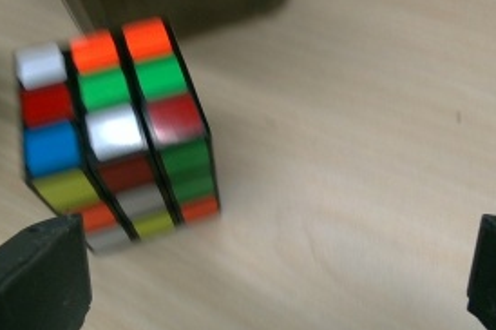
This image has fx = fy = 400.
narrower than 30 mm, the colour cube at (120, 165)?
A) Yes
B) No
B) No
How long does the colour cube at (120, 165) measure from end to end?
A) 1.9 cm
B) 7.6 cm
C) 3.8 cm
B) 7.6 cm
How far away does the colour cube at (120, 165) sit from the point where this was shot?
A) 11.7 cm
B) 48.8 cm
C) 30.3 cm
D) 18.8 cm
A) 11.7 cm
